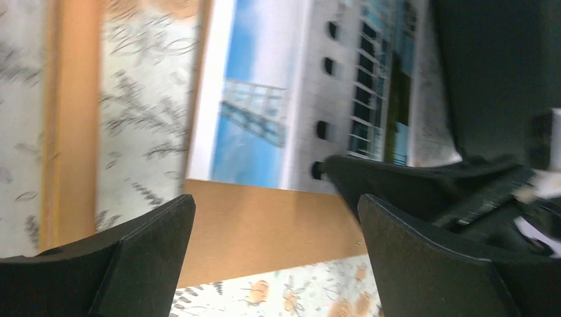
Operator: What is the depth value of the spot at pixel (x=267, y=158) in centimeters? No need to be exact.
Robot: 21 centimetres.
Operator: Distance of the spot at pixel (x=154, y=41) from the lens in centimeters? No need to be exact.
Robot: 16 centimetres.
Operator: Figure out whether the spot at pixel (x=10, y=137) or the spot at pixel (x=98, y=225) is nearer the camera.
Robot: The spot at pixel (x=10, y=137).
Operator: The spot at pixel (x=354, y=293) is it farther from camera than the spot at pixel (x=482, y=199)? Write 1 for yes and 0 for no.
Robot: 1
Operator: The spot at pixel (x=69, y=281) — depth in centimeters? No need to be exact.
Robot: 6 centimetres.
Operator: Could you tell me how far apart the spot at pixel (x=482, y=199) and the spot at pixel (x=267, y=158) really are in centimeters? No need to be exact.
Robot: 14 centimetres.
